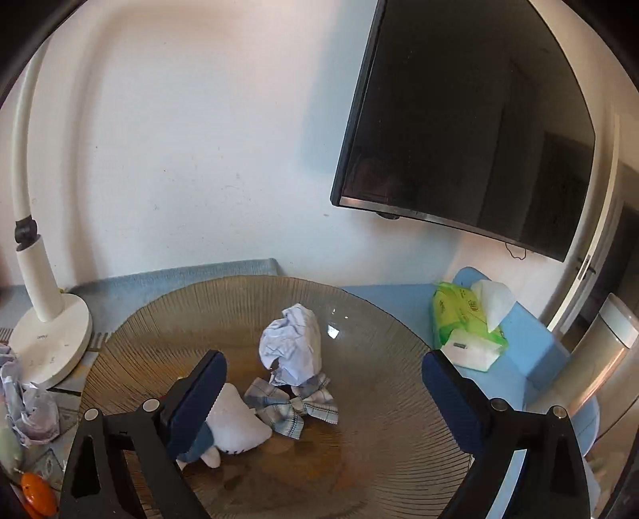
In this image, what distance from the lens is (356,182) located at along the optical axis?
196mm

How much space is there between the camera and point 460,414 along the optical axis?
65 millimetres

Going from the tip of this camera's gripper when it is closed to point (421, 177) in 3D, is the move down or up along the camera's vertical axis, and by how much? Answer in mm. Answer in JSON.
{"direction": "up", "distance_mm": 140}

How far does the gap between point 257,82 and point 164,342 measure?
274 millimetres

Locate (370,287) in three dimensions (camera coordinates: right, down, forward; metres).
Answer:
(0.080, 0.007, 0.414)

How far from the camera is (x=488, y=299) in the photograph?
0.917ft

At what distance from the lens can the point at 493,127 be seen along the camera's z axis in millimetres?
197

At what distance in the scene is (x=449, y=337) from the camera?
0.910ft

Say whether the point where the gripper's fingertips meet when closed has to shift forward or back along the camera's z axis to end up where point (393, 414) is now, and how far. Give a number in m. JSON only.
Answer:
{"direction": "forward", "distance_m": 0.053}

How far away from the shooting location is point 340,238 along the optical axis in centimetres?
34.6

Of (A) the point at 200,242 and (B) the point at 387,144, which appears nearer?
(B) the point at 387,144

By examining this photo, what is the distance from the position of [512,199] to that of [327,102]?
0.974ft

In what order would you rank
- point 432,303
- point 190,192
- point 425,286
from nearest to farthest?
point 190,192 < point 432,303 < point 425,286

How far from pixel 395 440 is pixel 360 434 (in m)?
0.032

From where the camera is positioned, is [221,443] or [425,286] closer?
[221,443]

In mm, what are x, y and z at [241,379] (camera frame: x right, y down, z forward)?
(-74, 87, 204)

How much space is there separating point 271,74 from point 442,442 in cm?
37.6

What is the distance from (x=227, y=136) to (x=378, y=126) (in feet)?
0.523

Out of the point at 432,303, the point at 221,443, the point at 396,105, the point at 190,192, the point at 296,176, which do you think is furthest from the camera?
the point at 432,303

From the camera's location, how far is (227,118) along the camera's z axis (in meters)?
0.206

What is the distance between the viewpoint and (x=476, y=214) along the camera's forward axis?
0.263 metres

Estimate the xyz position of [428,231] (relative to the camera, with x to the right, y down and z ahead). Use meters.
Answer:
(0.184, -0.090, 0.396)

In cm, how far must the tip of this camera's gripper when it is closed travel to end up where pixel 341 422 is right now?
10.8

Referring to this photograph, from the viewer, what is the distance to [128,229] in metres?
0.227

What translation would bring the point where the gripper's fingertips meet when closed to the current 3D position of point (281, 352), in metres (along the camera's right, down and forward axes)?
(-0.035, 0.021, 0.068)
